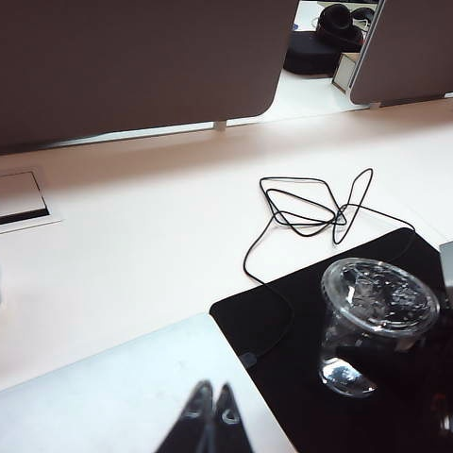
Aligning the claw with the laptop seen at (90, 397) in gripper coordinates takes 14cm left and 23cm down.
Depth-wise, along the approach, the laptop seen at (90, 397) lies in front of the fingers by 19cm.
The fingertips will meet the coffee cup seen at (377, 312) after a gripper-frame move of 11cm right, 15cm down and 21cm forward.
